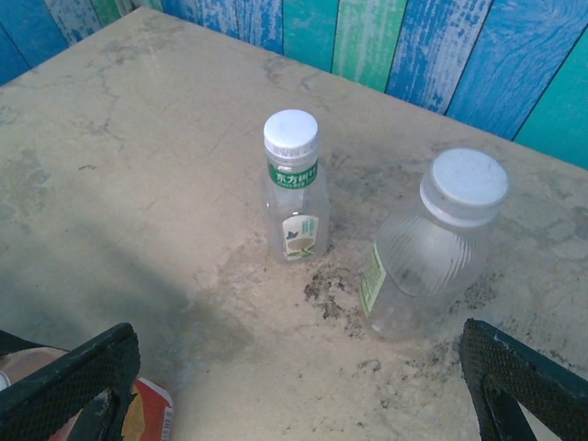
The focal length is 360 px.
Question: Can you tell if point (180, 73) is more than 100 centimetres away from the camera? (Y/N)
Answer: N

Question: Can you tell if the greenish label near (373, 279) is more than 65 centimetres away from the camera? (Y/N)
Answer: N

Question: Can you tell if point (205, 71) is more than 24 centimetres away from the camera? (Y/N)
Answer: Y

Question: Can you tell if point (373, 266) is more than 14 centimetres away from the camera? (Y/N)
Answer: Y

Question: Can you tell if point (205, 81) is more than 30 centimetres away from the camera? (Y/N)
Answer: Y

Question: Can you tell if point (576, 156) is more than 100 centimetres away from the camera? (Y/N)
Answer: N

